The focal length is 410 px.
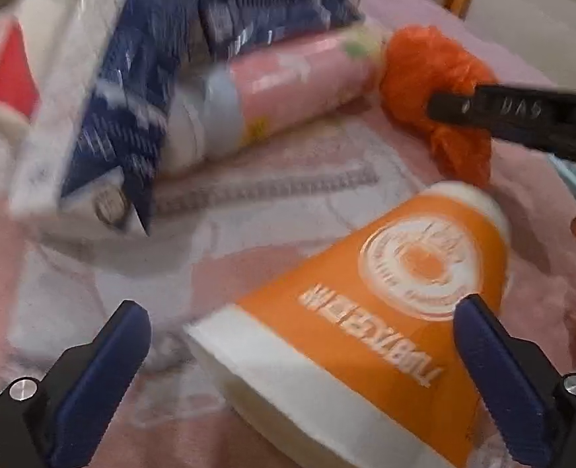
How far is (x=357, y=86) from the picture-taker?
0.801ft

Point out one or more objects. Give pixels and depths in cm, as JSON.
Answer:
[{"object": "orange paper cup", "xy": [370, 316], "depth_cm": 10.0}]

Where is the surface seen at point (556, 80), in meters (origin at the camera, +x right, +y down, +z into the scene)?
(1.424, -0.778, 1.702)

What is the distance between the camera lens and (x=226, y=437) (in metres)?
0.126

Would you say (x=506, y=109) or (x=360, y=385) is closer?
(x=360, y=385)

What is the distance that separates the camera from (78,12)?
0.153m

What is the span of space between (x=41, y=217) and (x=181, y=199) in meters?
0.076

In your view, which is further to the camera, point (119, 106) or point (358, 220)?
point (358, 220)

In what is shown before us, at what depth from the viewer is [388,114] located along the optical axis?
0.277m

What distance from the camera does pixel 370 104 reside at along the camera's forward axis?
281 mm

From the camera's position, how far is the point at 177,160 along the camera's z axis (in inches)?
7.07

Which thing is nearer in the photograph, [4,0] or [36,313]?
[36,313]

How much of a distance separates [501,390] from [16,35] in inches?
9.08

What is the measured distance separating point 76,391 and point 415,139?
25.2 centimetres

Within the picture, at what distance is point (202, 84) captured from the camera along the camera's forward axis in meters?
0.179

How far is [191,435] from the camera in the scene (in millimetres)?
124

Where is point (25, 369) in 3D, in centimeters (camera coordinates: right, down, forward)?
(-9.5, 5.2, 12.0)
